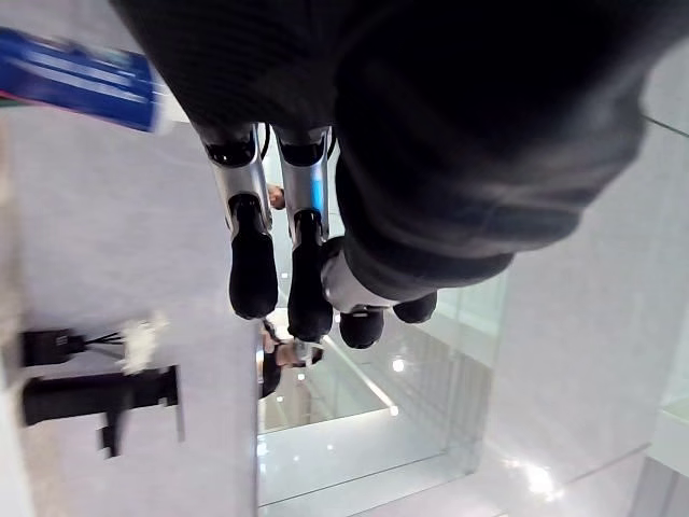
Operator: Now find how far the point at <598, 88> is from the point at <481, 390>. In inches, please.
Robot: Approx. 50.8 inches.
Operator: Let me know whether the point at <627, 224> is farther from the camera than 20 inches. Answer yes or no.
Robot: Yes.
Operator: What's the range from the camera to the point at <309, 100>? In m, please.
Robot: Approx. 0.071 metres.
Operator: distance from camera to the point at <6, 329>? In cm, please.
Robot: Approx. 37.3 centimetres.
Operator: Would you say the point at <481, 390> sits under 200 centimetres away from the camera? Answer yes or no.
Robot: Yes.
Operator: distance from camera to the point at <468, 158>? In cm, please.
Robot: Approx. 4.7 centimetres.
